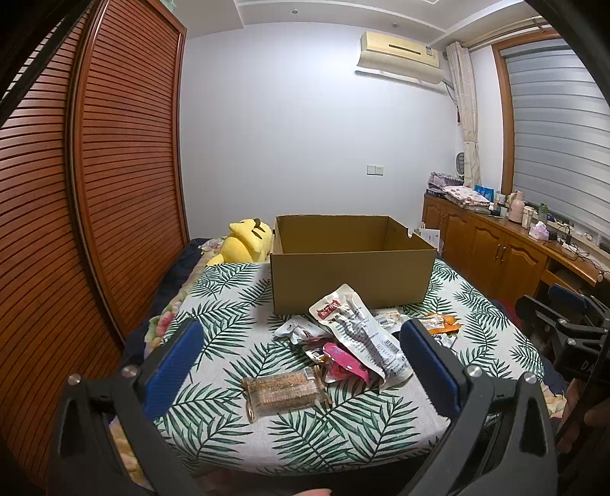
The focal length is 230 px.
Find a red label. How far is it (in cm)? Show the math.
Position in the image: (327, 310)
Opposite edges: (318, 316), (339, 302)
Apparent span = √((339 - 318)² + (316 - 302)²) = 25 px
Physical span ≈ 3.7 cm
Depth = focal length × physical span / apparent span = 230 × 3.7 / 25 = 34.0 cm
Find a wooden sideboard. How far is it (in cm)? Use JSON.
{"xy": [490, 250], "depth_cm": 129.5}
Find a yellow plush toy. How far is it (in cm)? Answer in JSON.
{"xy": [248, 242], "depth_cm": 107.2}
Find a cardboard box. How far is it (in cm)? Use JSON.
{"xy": [388, 269], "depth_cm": 39.6}
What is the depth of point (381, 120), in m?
1.920
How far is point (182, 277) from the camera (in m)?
0.915
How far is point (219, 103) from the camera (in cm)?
176.3
